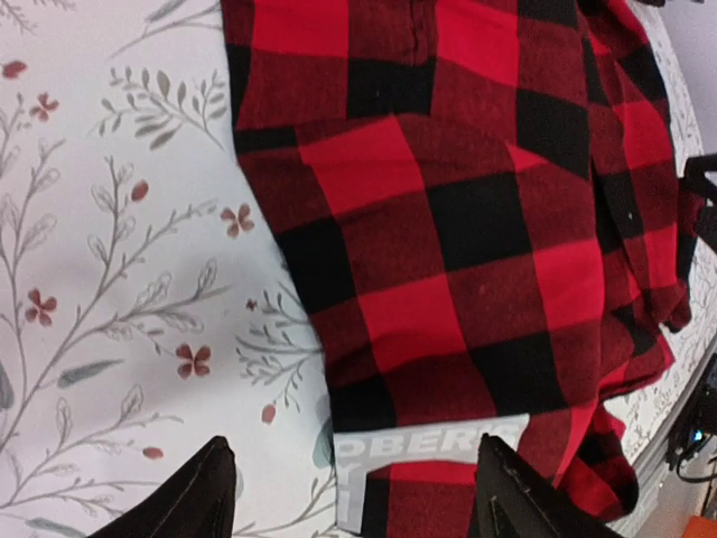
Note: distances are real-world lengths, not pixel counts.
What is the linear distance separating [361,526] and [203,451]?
0.347 feet

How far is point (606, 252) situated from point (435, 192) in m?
0.122

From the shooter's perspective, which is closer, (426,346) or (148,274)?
(148,274)

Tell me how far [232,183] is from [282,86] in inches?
1.62

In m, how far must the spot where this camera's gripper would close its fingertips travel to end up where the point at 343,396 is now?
0.051

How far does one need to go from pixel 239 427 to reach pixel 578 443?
0.477 feet

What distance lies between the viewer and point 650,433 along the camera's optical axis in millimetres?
282

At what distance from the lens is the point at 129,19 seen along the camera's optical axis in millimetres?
115

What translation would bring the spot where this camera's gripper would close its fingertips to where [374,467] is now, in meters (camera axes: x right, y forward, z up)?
(0.008, 0.050, -0.033)

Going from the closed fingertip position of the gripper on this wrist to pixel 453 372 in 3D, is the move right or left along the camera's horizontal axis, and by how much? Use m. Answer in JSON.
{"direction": "right", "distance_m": 0.038}

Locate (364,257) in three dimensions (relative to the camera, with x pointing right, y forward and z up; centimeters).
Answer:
(0.4, 14.8, 0.3)

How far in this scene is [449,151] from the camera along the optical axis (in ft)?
0.452

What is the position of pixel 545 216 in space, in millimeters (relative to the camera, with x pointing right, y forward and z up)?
(78, 144, 19)

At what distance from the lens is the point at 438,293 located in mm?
156

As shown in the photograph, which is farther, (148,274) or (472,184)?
(472,184)

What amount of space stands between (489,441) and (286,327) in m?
0.085

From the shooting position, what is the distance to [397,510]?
14.3 centimetres

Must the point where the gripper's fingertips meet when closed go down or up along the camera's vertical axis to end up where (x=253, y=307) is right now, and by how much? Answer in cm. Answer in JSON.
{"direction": "up", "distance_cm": 3.5}

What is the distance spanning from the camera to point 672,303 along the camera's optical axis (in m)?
0.192

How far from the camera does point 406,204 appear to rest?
149 millimetres

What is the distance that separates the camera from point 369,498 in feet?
0.480

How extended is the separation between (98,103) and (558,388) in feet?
0.711

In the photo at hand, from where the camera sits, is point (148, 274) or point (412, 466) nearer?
point (148, 274)

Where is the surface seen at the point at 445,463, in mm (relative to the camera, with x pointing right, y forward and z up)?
(38, 141, -83)

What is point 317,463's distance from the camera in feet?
0.483
